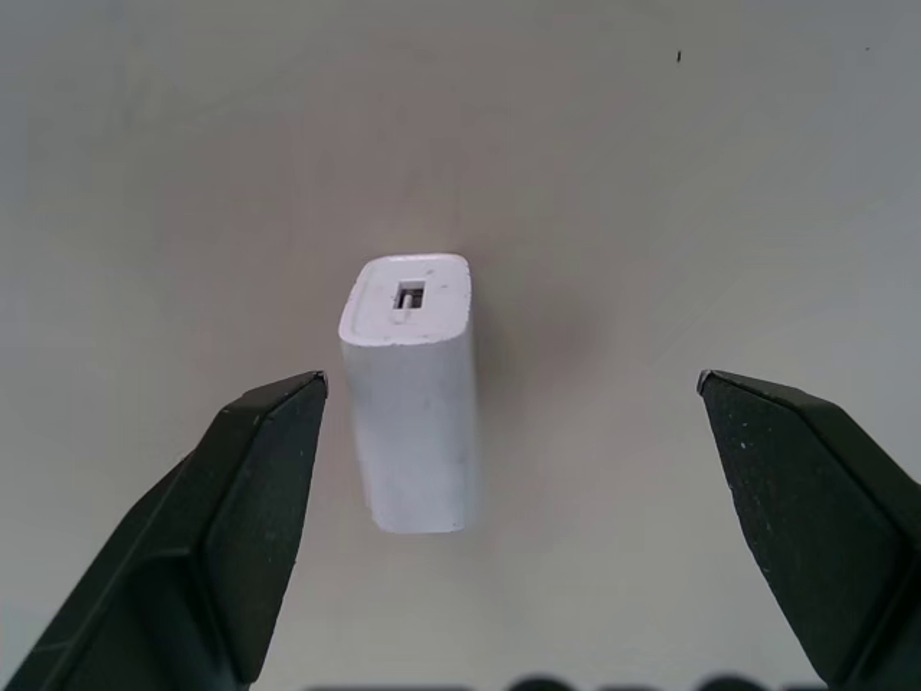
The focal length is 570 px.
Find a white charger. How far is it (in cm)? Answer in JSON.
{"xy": [405, 327], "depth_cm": 10.0}
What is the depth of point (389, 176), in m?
0.115
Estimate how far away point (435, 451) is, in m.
0.107
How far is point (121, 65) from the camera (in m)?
0.103
